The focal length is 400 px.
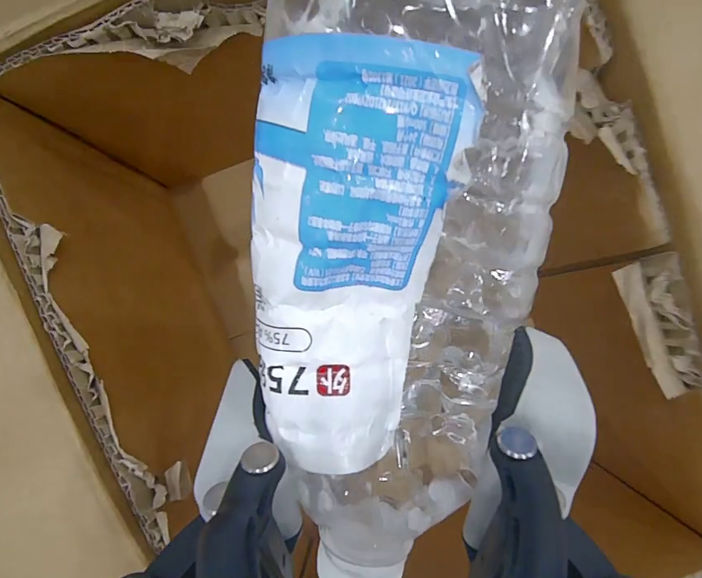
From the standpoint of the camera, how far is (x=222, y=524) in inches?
2.78

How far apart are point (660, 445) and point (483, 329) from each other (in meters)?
0.149

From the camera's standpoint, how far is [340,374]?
0.269 ft

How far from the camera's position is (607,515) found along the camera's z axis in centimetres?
19.9

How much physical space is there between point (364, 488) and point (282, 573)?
0.098ft

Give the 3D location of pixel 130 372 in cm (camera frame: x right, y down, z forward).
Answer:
(-10.1, 4.0, 19.2)

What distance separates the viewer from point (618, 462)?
0.212 metres

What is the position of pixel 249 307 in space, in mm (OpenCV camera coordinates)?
(-76, 18, 311)

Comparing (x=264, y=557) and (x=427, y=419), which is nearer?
(x=264, y=557)

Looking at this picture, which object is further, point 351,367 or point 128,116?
point 128,116

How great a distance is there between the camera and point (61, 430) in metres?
0.147

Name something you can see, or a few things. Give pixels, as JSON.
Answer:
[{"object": "crumpled clear plastic bottle", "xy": [410, 175]}]

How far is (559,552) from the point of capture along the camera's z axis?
0.188 feet

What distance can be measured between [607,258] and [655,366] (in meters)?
0.051

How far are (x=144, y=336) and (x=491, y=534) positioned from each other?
0.195 m

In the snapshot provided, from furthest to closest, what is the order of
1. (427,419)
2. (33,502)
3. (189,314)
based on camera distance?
(189,314)
(33,502)
(427,419)

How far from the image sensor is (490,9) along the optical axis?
80 millimetres

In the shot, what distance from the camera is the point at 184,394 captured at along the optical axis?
8.80 inches
